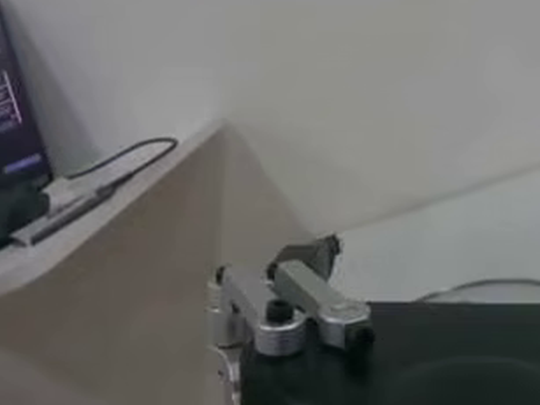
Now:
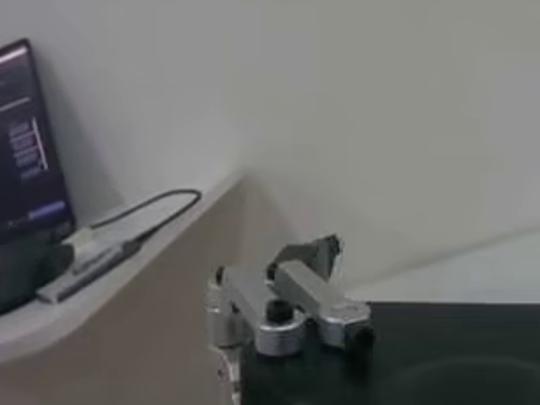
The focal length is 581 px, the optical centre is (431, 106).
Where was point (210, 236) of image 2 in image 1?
[190, 188]
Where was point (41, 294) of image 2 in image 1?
[15, 238]
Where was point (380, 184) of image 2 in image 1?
[360, 132]
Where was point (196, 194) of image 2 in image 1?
[172, 142]
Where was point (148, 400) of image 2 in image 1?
[135, 351]
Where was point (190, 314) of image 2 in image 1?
[174, 266]
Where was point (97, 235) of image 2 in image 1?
[74, 185]
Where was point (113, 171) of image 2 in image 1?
[89, 124]
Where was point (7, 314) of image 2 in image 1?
out of view
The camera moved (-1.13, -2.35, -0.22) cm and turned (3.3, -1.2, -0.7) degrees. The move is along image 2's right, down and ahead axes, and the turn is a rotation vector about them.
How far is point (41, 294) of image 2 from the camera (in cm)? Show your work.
In image 1: (15, 238)
Lens distortion: too large to triangulate
Depth by eye ~ 45.7 cm
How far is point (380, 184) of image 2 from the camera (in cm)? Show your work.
In image 1: (360, 132)
Lens distortion: small
Corrected for the turn = (360, 132) rotated by (-3.3, 1.2, 0.7) degrees = (372, 165)
Disparity in y = 165 - 184 = -19 px
Pixels from centre = 165 - 106 = 59 px
Depth = (focal length * move down - pixels from centre * move ahead) / disparity = (581 * (-2.35) - 59 * (-0.22)) / (-19) = (-1365.35 - (-12.98)) / (-19) = -1352.37 / (-19) = 71.2 cm
